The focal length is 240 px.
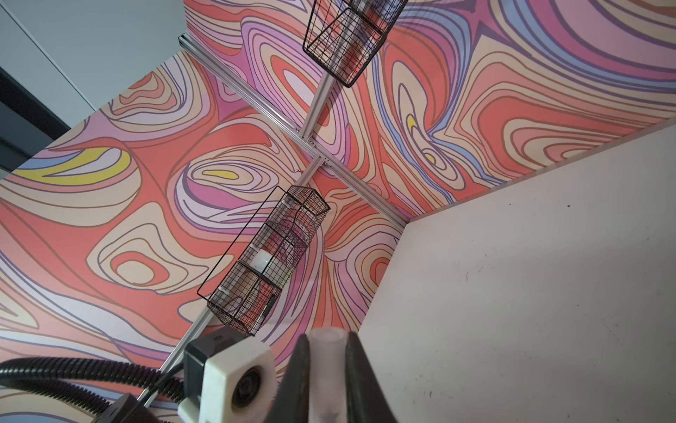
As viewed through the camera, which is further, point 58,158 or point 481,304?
point 58,158

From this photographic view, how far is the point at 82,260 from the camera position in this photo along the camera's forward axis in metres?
0.57

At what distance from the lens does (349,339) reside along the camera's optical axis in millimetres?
84

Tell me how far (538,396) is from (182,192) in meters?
0.81

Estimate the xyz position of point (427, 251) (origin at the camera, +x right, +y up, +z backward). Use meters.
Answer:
(0.268, -0.099, -0.615)

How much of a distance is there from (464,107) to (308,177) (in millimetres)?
466

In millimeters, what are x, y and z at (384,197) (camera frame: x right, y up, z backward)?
(214, 44, -845)

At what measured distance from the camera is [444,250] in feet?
1.82

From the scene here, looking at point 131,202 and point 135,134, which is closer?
point 131,202

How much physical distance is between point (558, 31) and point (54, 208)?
105.6 centimetres

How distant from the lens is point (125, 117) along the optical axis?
2.250ft

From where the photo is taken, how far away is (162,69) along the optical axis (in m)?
0.76

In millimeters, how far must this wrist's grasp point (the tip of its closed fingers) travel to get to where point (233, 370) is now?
53

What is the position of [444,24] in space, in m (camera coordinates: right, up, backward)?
(0.208, 0.302, -0.408)

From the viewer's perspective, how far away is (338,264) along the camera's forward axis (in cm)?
76.6

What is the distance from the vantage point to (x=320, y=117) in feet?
2.41

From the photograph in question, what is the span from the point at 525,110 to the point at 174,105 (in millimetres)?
898

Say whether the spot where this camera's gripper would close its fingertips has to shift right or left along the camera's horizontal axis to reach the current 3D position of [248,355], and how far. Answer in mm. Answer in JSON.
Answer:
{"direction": "left", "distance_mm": 40}

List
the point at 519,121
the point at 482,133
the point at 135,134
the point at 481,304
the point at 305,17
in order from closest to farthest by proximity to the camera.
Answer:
1. the point at 481,304
2. the point at 519,121
3. the point at 482,133
4. the point at 305,17
5. the point at 135,134

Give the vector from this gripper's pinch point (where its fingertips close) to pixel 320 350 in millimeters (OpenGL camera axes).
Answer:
(0, 6, 14)

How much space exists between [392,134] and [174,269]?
670 mm

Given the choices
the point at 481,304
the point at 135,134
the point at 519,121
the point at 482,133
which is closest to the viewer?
the point at 481,304

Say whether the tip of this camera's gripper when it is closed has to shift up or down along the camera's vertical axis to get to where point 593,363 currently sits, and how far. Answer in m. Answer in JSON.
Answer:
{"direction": "down", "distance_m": 0.096}

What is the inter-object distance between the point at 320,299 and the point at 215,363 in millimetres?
632

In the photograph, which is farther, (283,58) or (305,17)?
(283,58)

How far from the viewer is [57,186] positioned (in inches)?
23.45

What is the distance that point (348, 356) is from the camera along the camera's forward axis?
2.97 inches
